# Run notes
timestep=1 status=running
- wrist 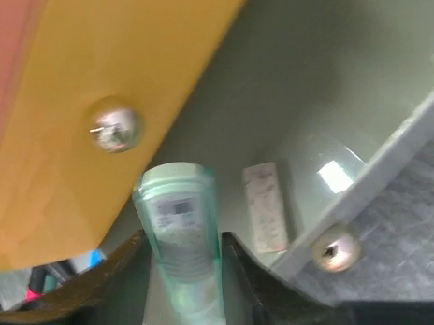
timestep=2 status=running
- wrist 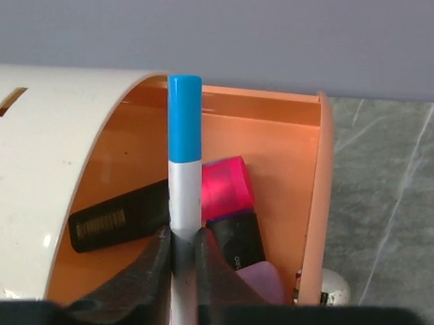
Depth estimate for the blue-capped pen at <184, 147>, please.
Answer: 12.5 cm
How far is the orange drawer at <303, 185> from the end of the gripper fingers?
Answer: 8.3 cm
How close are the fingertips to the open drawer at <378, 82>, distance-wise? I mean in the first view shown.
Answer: 15.0 cm
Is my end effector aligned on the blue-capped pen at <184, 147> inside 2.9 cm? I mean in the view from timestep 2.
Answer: No
